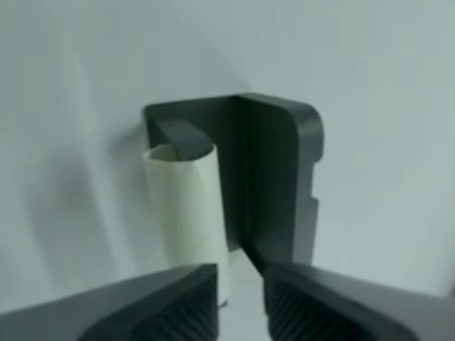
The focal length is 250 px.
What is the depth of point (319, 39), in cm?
22.2
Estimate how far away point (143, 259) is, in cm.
20.9
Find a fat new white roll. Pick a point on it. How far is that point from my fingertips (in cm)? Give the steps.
Where the fingertips would meet: at (253, 254), depth ≈ 11.0 cm
Fat new white roll: at (187, 188), depth ≈ 11.7 cm
Forward = object depth - fingertip depth = 11.7 - 11.0 = 0.7 cm
Right of the fingertips ≈ -3.1 cm
Down from the fingertips ≈ -2.9 cm
Distance = √(forward² + right² + down²) = √(0.7² + (-3.1)² + (-2.9)²) = 4.3 cm
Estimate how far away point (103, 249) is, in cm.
19.4
